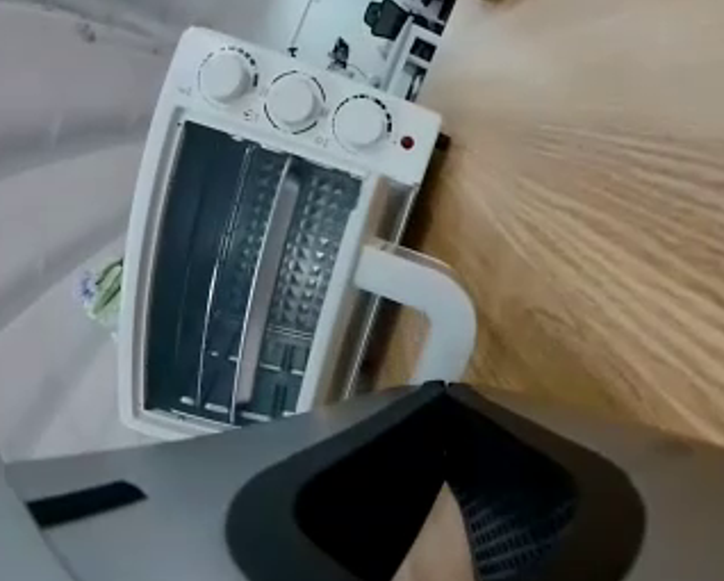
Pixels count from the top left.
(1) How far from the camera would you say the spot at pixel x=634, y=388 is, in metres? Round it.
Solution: The spot at pixel x=634, y=388 sits about 0.09m away.
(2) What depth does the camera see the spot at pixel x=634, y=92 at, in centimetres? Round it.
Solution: I'd say 10cm.
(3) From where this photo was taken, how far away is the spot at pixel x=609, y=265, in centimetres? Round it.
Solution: 11cm, roughly.
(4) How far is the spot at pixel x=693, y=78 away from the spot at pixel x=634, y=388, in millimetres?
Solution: Looks like 118mm.
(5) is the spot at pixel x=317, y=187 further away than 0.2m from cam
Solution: Yes.
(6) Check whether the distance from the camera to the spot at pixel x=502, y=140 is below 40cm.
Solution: Yes.
